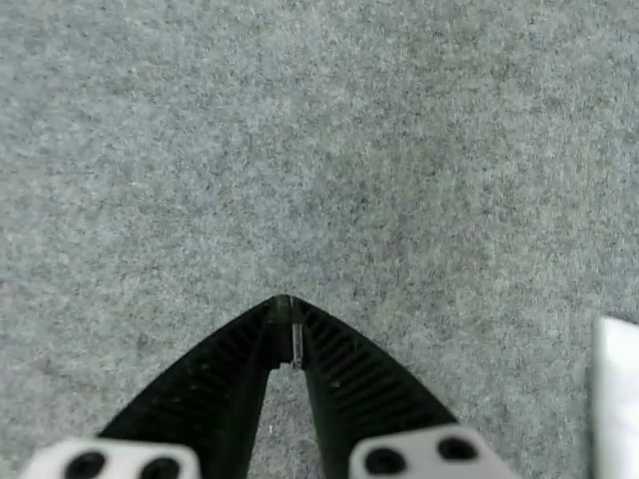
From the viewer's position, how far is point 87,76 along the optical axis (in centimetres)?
19.0

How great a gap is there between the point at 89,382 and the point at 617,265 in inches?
9.92

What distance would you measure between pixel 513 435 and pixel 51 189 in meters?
0.232

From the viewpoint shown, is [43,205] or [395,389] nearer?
[395,389]

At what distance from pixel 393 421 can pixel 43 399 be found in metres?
0.159

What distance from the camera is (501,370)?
21.5 centimetres

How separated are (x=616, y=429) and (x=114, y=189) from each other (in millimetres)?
260

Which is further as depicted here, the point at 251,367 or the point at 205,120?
the point at 205,120

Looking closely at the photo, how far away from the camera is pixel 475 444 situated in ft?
0.253

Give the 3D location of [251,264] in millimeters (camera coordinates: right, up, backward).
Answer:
(-25, -13, -198)

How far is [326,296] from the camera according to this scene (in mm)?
203

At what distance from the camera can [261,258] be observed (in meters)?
0.199

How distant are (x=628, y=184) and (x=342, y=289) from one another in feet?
0.520

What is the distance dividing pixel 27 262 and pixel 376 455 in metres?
0.166

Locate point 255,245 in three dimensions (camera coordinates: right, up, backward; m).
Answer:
(-0.023, -0.005, -0.199)

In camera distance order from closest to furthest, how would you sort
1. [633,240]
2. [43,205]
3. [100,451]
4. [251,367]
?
[100,451] → [251,367] → [43,205] → [633,240]

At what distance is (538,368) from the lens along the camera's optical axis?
21.8cm

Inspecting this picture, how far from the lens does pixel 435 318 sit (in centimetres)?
21.1

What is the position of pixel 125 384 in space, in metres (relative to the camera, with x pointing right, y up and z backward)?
(-0.075, -0.062, -0.187)

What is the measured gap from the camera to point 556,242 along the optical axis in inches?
8.81

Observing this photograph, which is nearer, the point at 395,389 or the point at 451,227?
the point at 395,389

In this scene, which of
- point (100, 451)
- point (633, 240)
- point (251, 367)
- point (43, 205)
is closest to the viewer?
point (100, 451)

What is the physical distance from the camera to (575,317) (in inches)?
8.78
